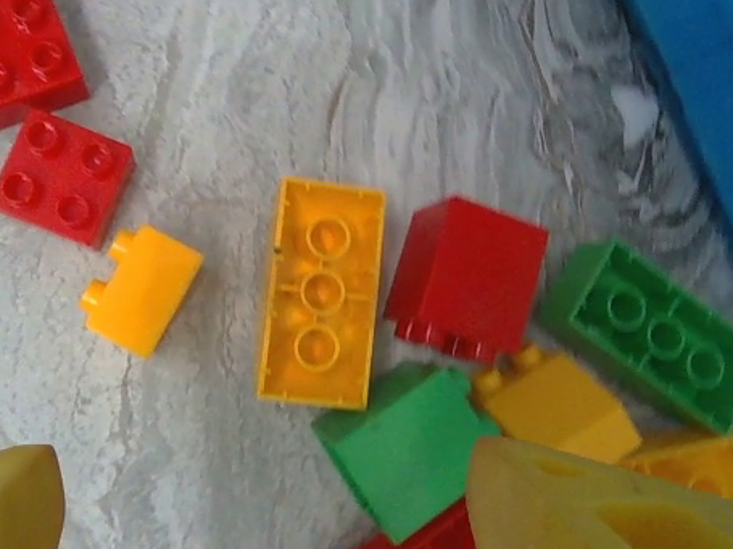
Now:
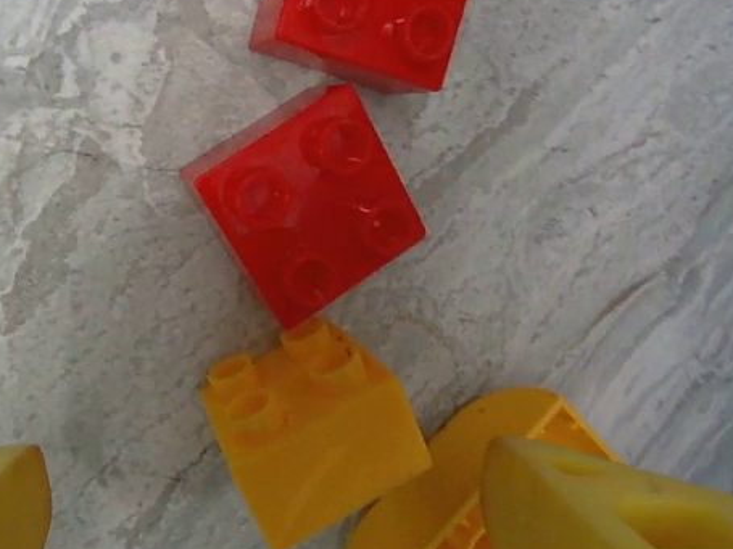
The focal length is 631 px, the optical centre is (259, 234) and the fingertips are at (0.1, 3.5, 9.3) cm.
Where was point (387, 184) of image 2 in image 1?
[78, 137]
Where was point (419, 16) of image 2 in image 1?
[35, 53]
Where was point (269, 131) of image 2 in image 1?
[7, 157]
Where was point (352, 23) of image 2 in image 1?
[1, 82]
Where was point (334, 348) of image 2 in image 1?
[127, 240]
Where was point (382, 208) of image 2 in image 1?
[83, 150]
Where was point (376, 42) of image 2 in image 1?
[28, 81]
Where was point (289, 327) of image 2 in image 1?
[101, 248]
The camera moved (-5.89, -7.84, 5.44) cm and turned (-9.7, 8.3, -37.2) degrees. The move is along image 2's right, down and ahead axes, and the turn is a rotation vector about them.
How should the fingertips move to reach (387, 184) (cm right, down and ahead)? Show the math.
In image 1: (78, 137)
Lens distortion: small
With the camera's turn undone = (78, 137) rotated by (9.7, -8.3, 37.2) degrees = (111, -108)
Disparity in y = -108 - 184 = -292 px
Pixels from centre = -108 - 234 = -342 px
Depth = (focal length × move down - pixels from centre × move ahead) / disparity = (631 × (-7.84) - (-342) × 5.44) / (-292) = (-4947.04 - (-1860.48)) / (-292) = -3086.56 / (-292) = 10.6 cm
Right of the camera = (x - centre x) × depth / focal length = (387 - 259) × 10.6 / 631 = 2.2 cm
Down from the camera = (y - centre y) × depth / focal length = (184 - 234) × 10.6 / 631 = -0.8 cm
Offset = (right, down, depth) - fingertips = (2.2, -0.8, 10.6) - (0.1, 3.5, 9.3) = (2.1, -4.3, 1.3) cm
Would closing now pinch that exact spot? no
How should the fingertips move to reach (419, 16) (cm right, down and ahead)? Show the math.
In image 1: (35, 53)
Lens distortion: small
With the camera's turn undone = (35, 53) rotated by (9.7, -8.3, 37.2) degrees = (126, -222)
Disparity in x = 126 - 419 = -293 px
Pixels from centre = 126 - 259 = -133 px
Depth = (focal length × move right - pixels from centre × move ahead) / disparity = (631 × (-5.89) - (-133) × 5.44) / (-293) = (-3716.59 - (-723.52)) / (-293) = -2993.07 / (-293) = 10.2 cm
Right of the camera = (x - centre x) × depth / focal length = (419 - 259) × 10.2 / 631 = 2.6 cm
Down from the camera = (y - centre y) × depth / focal length = (16 - 234) × 10.2 / 631 = -3.5 cm
Offset = (right, down, depth) - fingertips = (2.6, -3.5, 10.2) - (0.1, 3.5, 9.3) = (2.5, -7.0, 0.9) cm
Would closing now pinch that exact spot? no
